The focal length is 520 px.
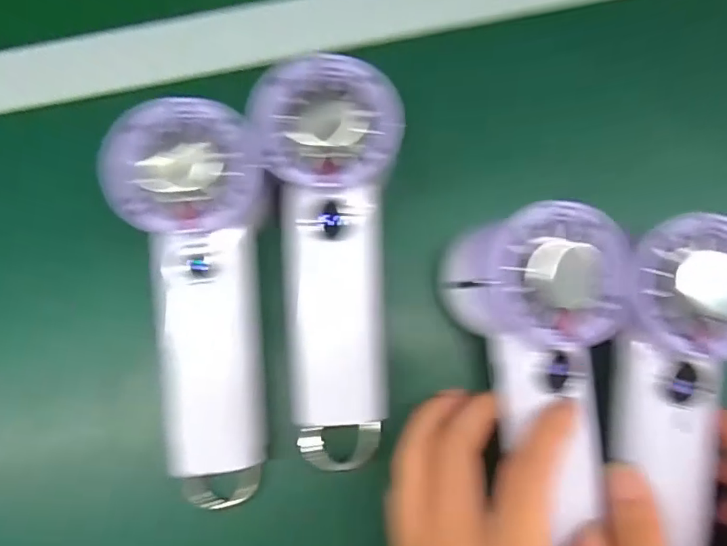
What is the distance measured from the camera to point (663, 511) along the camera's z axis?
236mm

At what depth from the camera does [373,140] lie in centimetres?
25.2

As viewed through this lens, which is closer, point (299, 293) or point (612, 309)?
point (612, 309)

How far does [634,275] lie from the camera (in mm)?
235

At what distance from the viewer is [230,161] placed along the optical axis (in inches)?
9.59

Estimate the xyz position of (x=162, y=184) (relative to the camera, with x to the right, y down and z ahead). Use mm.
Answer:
(-92, -40, 239)

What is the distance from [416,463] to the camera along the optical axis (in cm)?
24.5

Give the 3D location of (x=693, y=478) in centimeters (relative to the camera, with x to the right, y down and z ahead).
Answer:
(15.2, 9.5, 24.1)

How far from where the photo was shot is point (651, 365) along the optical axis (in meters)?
0.245

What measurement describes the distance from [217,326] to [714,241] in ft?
0.778

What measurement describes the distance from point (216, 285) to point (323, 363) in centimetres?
6.7

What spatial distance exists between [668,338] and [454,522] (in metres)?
0.124

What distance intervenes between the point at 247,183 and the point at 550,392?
171 millimetres

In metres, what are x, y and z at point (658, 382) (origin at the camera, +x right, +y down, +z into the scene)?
(0.137, 0.051, 0.243)

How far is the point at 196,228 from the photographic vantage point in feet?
0.817

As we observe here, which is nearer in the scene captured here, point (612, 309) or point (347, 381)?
point (612, 309)

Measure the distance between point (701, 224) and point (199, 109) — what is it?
0.237 m

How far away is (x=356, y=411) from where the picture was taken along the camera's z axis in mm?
263

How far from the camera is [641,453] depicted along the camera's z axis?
9.63 inches

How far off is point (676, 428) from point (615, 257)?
84 millimetres
